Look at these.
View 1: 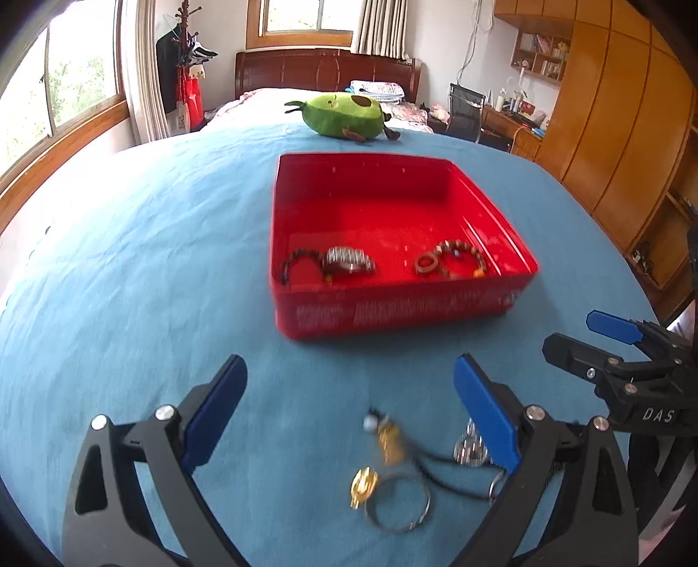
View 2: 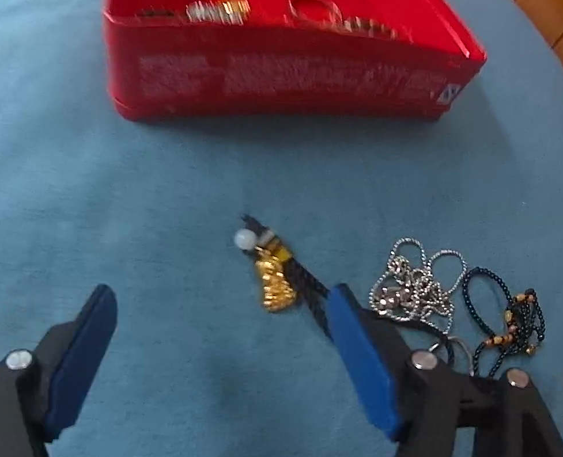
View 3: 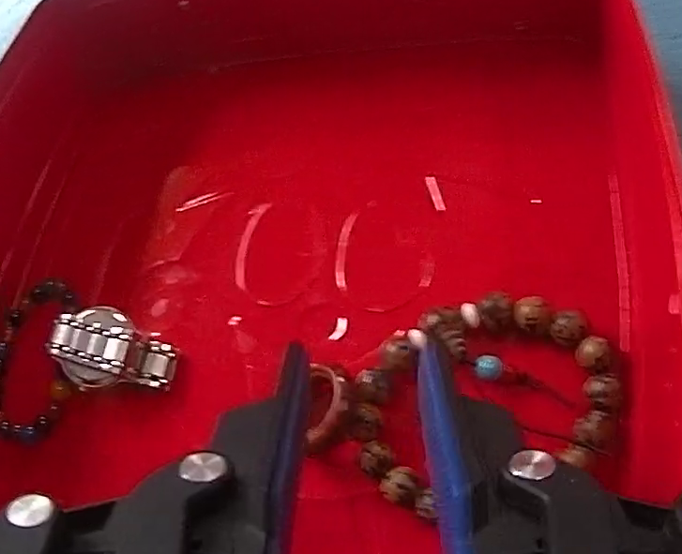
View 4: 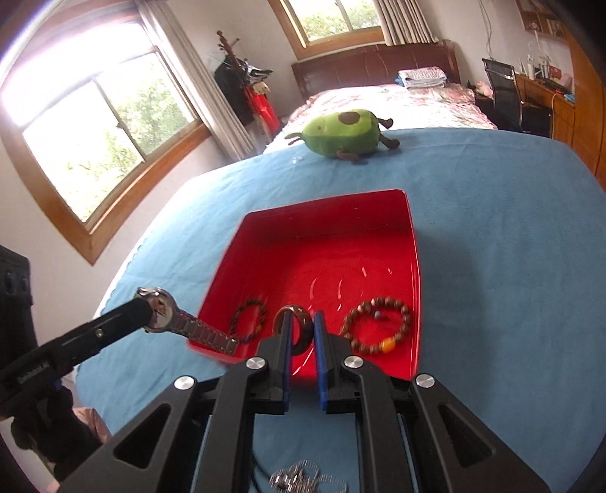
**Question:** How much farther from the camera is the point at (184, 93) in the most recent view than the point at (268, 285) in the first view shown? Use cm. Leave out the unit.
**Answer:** 120.0

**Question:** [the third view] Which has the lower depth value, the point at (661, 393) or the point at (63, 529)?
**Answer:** point at (63, 529)

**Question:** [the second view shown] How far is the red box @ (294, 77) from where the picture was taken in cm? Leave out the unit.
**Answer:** 18.1

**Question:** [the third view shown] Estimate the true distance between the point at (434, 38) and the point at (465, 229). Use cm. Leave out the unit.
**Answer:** 8.4

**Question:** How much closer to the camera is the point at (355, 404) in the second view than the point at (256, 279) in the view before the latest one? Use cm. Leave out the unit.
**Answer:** 4.3

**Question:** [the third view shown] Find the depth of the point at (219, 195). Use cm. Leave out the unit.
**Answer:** 22.6

